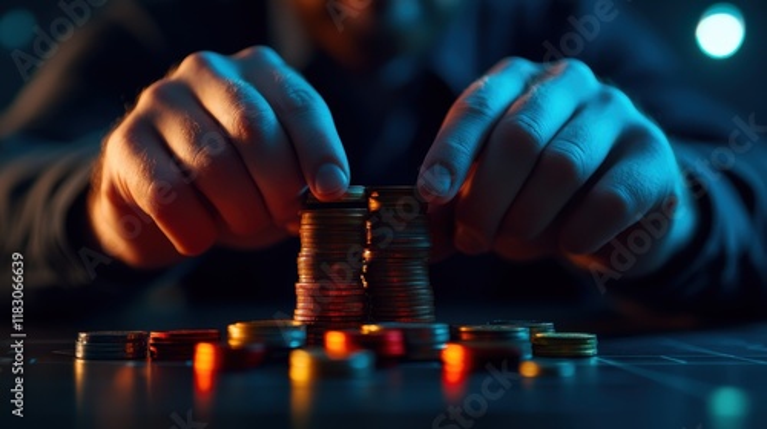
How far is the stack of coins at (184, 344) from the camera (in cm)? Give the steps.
Edge pixels: (148, 342), (220, 339)
Actual size ≈ 2.4 cm
Size in the image = sqrt((220 - 148)^2 + (342 - 339)^2) = 72 px
Focal length ≈ 1900 px
Depth = focal length * actual size / size in the image = 1900 * 2.4 / 72 = 63.3 cm
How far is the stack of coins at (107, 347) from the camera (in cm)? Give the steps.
Edge pixels: (75, 345), (147, 345)
Actual size ≈ 2.4 cm
Size in the image = 147 - 75 = 72 px
Depth = focal length * actual size / size in the image = 1900 * 2.4 / 72 = 63.3 cm
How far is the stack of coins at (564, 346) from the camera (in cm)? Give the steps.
Edge pixels: (532, 344), (597, 344)
Actual size ≈ 2.2 cm
Size in the image = 597 - 532 = 65 px
Depth = focal length * actual size / size in the image = 1900 * 2.2 / 65 = 64.3 cm
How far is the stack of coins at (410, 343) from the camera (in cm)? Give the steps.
Edge pixels: (360, 333), (449, 335)
Actual size ≈ 2.9 cm
Size in the image = sqrt((449 - 360)^2 + (335 - 333)^2) = 89 px
Depth = focal length * actual size / size in the image = 1900 * 2.9 / 89 = 61.9 cm
